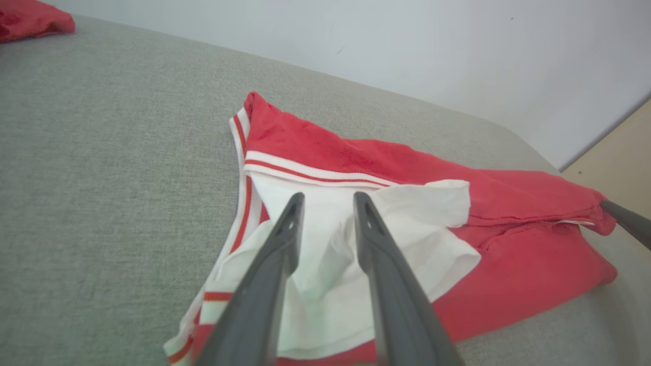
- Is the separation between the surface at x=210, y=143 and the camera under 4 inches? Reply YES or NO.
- NO
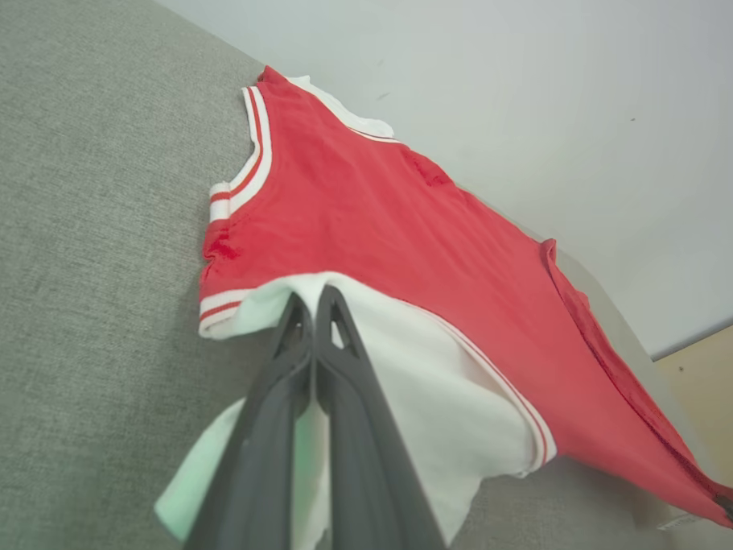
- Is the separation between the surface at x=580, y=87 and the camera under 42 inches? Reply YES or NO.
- YES
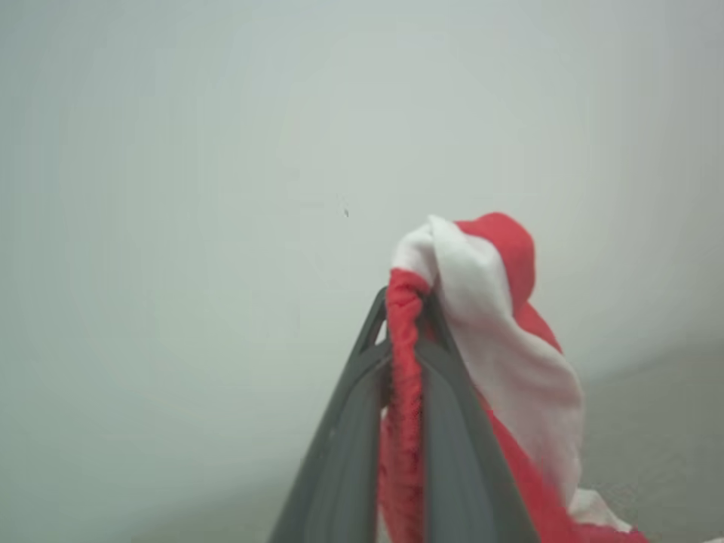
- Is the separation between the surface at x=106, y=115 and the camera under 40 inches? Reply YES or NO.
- YES
